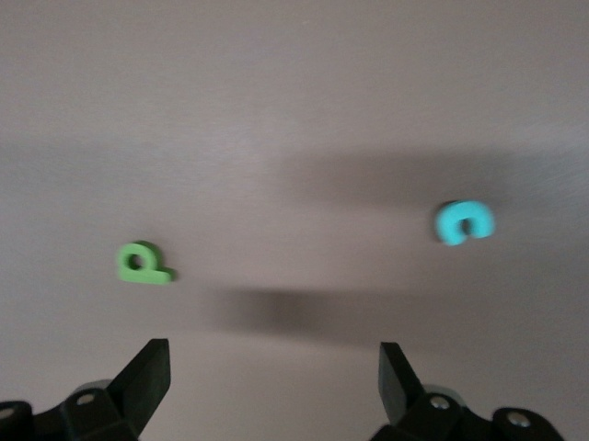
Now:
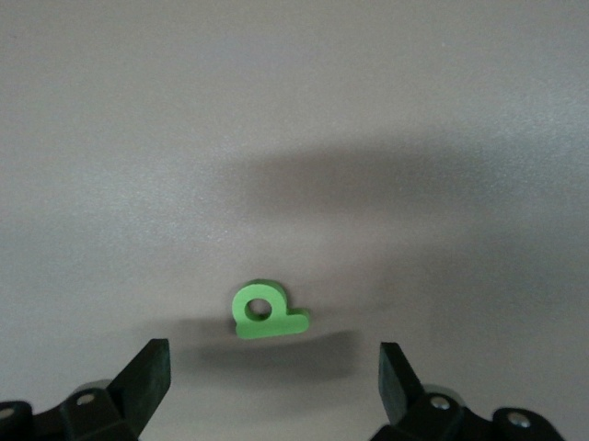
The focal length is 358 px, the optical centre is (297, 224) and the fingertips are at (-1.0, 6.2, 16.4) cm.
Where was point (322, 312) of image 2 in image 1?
[183, 274]
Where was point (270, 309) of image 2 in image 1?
[145, 264]
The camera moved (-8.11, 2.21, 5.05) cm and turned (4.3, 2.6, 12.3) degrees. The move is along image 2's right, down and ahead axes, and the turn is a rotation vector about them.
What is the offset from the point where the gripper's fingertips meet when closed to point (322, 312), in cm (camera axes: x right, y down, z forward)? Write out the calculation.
Same point in image 1: (183, 274)
Lens distortion: small
Corrected for the turn = (183, 274) rotated by (-4.3, -2.6, -12.3) degrees = (180, 328)
Disparity in x = 180 - 322 = -142 px
Pixels from centre = 180 - 297 = -117 px
Depth = (focal length * move right - pixels from centre * move ahead) / disparity = (358 * (-8.11) - (-117) * 5.05) / (-142) = (-2903.38 - (-590.85)) / (-142) = -2312.53 / (-142) = 16.3 cm
Right of the camera = (x - centre x) * depth / focal length = (322 - 297) * 16.3 / 358 = 1.1 cm
Down from the camera = (y - centre y) * depth / focal length = (312 - 224) * 16.3 / 358 = 4.0 cm
From the fingertips = (right, down, depth) - fingertips = (1.1, 4.0, 16.3) - (-1.0, 6.2, 16.4) = (2.1, -2.2, -0.1) cm
Between the fingers? no
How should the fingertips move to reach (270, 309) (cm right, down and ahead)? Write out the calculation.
Same point in image 1: (145, 264)
Lens distortion: small
Corrected for the turn = (145, 264) rotated by (-4.3, -2.6, -12.3) degrees = (139, 327)
Disparity in x = 139 - 270 = -131 px
Pixels from centre = 139 - 297 = -158 px
Depth = (focal length * move right - pixels from centre * move ahead) / disparity = (358 * (-8.11) - (-158) * 5.05) / (-131) = (-2903.38 - (-797.9)) / (-131) = -2105.48 / (-131) = 16.1 cm
Right of the camera = (x - centre x) * depth / focal length = (270 - 297) * 16.1 / 358 = -1.2 cm
Down from the camera = (y - centre y) * depth / focal length = (309 - 224) * 16.1 / 358 = 3.8 cm
From the fingertips = (right, down, depth) - fingertips = (-1.2, 3.8, 16.1) - (-1.0, 6.2, 16.4) = (-0.2, -2.4, -0.3) cm
Between the fingers? no
